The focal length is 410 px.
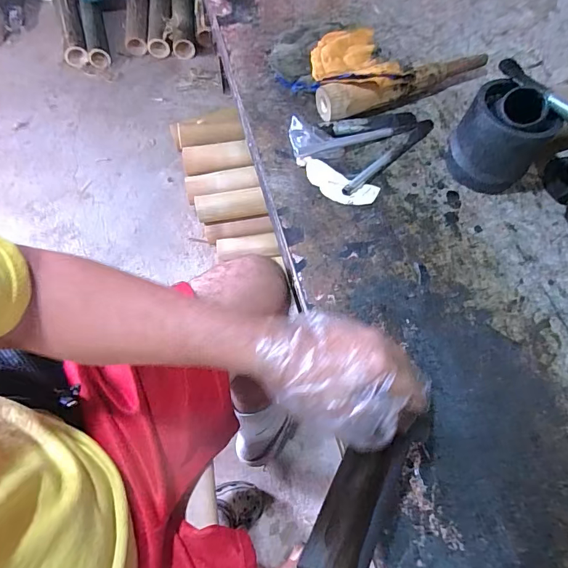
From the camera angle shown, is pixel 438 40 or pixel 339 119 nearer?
pixel 339 119

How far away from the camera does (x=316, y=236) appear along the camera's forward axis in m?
0.516

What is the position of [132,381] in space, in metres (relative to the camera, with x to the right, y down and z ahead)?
(-0.172, 0.110, 0.459)

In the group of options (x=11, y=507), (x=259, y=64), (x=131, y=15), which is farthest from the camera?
(x=131, y=15)

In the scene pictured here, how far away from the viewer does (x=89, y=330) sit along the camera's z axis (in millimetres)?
336

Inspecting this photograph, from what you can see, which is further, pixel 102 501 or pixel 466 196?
pixel 466 196

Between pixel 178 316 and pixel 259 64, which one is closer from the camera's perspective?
pixel 178 316

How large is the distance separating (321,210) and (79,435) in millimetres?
376

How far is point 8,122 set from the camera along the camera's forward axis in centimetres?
133.8

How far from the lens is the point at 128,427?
0.452 metres

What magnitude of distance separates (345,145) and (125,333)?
1.303 ft

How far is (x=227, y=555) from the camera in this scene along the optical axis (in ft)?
1.568

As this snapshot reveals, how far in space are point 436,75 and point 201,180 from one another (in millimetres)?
653

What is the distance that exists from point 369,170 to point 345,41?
0.221 metres

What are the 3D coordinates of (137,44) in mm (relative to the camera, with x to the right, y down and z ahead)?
(-500, -817, 1383)

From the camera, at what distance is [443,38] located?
0.682m

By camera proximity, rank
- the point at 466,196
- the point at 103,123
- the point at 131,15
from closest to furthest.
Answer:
the point at 466,196, the point at 103,123, the point at 131,15

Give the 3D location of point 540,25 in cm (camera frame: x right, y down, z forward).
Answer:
(43.8, -44.1, 69.3)

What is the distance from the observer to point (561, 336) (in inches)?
18.37

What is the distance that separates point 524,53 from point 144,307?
733 mm

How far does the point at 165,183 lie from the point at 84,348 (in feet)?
3.111

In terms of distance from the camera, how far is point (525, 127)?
462 mm

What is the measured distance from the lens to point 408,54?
66.9cm
